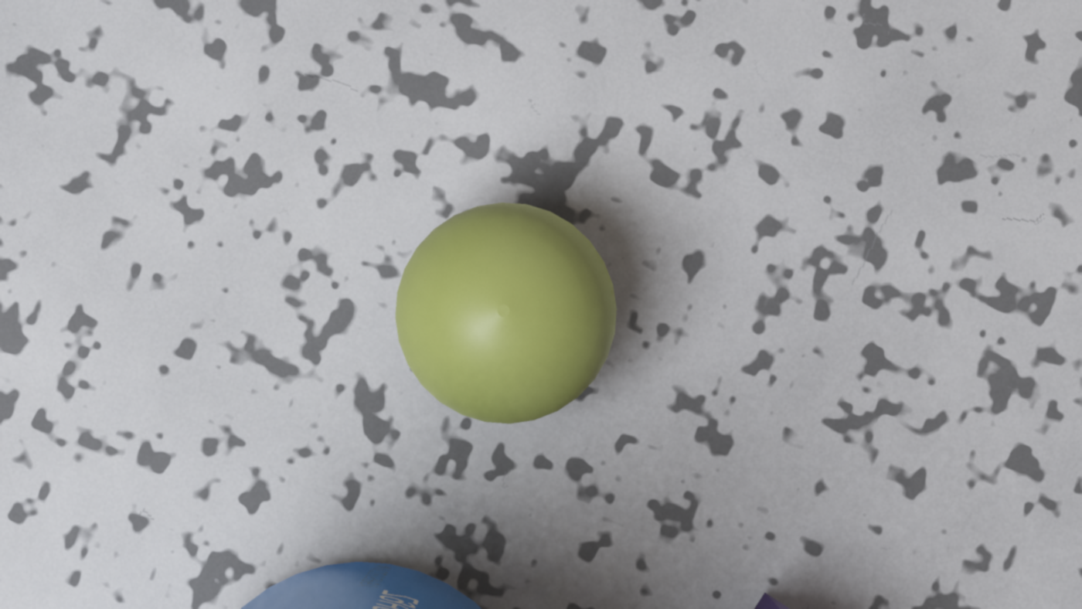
Tell me the distance from the camera to the spot at [491, 12].
[A] 71 centimetres
[B] 34 centimetres
B
Not the pixel distance, the real one: how far is the ball at [505, 313] from the spot at [1031, 381]?
[A] 6 centimetres
[B] 11 centimetres
B
Depth to the ball at [505, 313], please.
[A] 74 centimetres
[B] 47 centimetres
[C] 29 centimetres
[D] 117 centimetres
C
how far away is the spot at [566, 378] from the camera in this shot
[A] 51 centimetres
[B] 30 centimetres
B
please estimate depth for the spot at [1031, 381]
[A] 48 centimetres
[B] 34 centimetres
[C] 24 centimetres
B
need distance the spot at [400, 562] to the spot at [566, 250]
[A] 8 centimetres
[B] 5 centimetres
[C] 3 centimetres
[D] 12 centimetres
A
